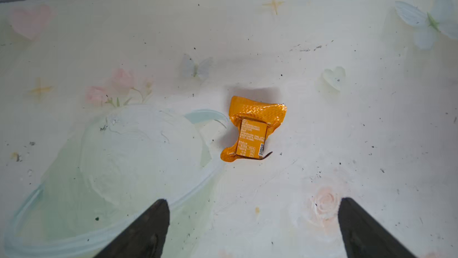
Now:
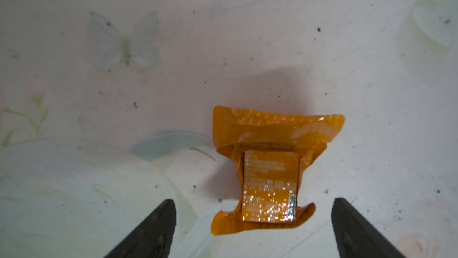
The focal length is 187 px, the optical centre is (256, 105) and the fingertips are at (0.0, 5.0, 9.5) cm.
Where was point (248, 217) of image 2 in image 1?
[239, 153]
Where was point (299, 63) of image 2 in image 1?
[272, 87]
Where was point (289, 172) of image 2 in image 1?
[261, 132]
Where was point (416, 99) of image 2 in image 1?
[326, 112]
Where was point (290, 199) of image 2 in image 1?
[260, 146]
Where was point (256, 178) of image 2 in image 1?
[246, 132]
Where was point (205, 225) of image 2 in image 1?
[215, 162]
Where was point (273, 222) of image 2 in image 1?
[251, 157]
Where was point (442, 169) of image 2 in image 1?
[340, 150]
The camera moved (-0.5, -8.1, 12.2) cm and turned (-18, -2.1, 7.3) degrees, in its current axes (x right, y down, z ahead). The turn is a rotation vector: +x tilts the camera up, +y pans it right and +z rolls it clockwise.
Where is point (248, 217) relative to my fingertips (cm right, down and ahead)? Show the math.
Same point in image 1: (239, 153)
Lens distortion: small
With the camera's turn undone = (239, 153) rotated by (18, 2.1, -7.3) degrees = (249, 95)
Shift in y = 95 - 217 = -122 px
Pixels from centre = 95 - 105 = -10 px
Depth = (focal length × move down - pixels from centre × move ahead) / shift = (187 × (-8.1) - (-10) × 12.2) / (-122) = (-1514.7 - (-122)) / (-122) = -1392.7 / (-122) = 11.4 cm
Right of the camera ≈ -0.5 cm
Down from the camera ≈ 6.4 cm
Offset = (right, down, depth) - fingertips = (-0.5, 6.4, 11.4) - (0.0, 5.0, 9.5) = (-0.5, 1.4, 1.9) cm
Is that point where the fingertips would close? no
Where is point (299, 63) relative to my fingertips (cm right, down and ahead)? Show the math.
Same point in image 1: (272, 87)
Lens distortion: small
With the camera's turn undone = (272, 87) rotated by (18, 2.1, -7.3) degrees = (274, 21)
Shift in y = 21 - 63 = -42 px
Pixels from centre = 21 - 105 = -84 px
Depth = (focal length × move down - pixels from centre × move ahead) / shift = (187 × (-8.1) - (-84) × 12.2) / (-42) = (-1514.7 - (-1024.8)) / (-42) = -489.9 / (-42) = 11.7 cm
Right of the camera = (x - centre x) × depth / focal length = (299 - 256) × 11.7 / 187 = 2.7 cm
Down from the camera = (y - centre y) × depth / focal length = (63 - 105) × 11.7 / 187 = -2.6 cm
Offset = (right, down, depth) - fingertips = (2.7, -2.6, 11.7) - (0.0, 5.0, 9.5) = (2.7, -7.6, 2.2) cm
Is that point where the fingertips would close? no
